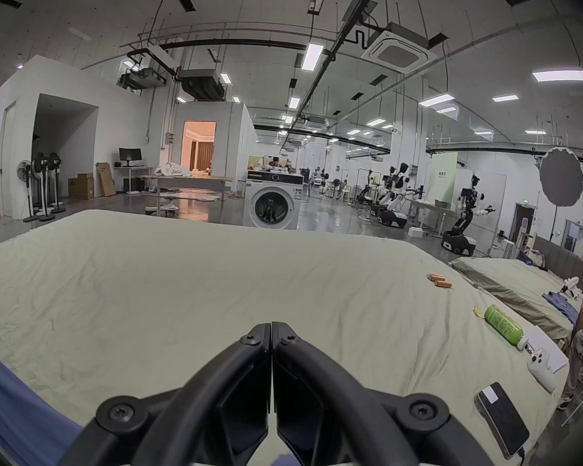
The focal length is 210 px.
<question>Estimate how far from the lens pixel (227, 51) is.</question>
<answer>around 545.0 cm</answer>
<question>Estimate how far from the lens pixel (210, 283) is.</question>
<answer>around 50.1 cm</answer>
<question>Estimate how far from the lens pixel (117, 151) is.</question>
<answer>around 425.3 cm</answer>
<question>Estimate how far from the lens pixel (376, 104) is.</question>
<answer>around 732.7 cm</answer>
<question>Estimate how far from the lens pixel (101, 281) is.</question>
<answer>around 38.2 cm</answer>
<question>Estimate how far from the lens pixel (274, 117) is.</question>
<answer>around 835.5 cm</answer>
